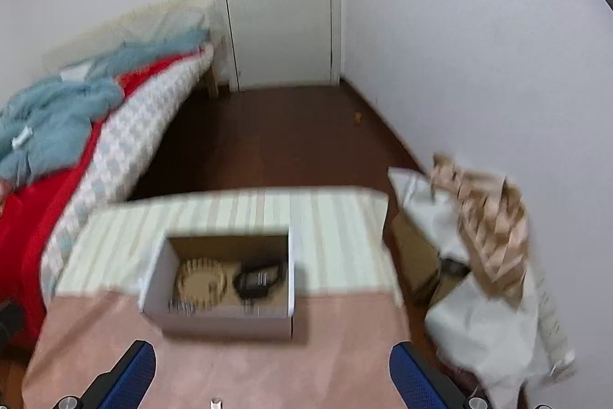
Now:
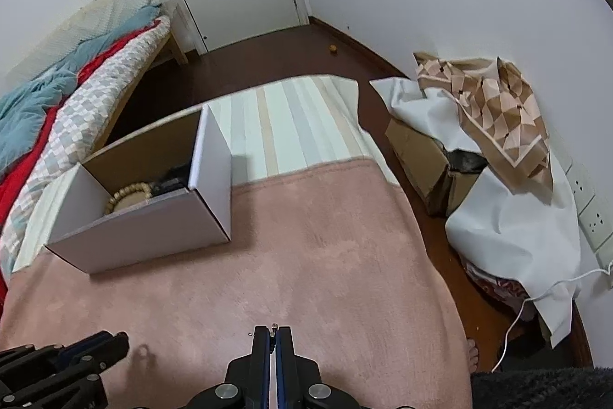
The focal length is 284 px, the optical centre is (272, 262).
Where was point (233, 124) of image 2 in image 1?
[292, 230]
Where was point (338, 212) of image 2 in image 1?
[365, 332]
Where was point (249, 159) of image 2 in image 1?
[306, 272]
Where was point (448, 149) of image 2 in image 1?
[442, 255]
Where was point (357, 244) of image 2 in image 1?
[373, 356]
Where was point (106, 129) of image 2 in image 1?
[148, 163]
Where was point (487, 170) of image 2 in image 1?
[471, 275]
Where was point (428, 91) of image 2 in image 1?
[437, 196]
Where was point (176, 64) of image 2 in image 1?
[207, 95]
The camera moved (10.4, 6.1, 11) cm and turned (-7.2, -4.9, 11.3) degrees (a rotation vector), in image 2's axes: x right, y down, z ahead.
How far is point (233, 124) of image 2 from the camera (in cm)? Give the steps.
Match in image 1: (292, 230)
Lens distortion: too large to triangulate
Estimated depth ≈ 33.0 cm
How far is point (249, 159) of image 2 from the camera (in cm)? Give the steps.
Match in image 1: (306, 272)
Lens distortion: small
With the camera's turn undone = (306, 272) rotated by (7.2, 4.9, -11.3) degrees = (329, 227)
Shift in x = 329 - 249 = 80 px
Pixels from centre = 329 - 272 = 57 px
Depth = (focal length * move right - pixels from centre * move ahead) / shift = (284 * 10.4 - 57 * 11) / 80 = (2953.6 - 627) / 80 = 2326.6 / 80 = 29.1 cm
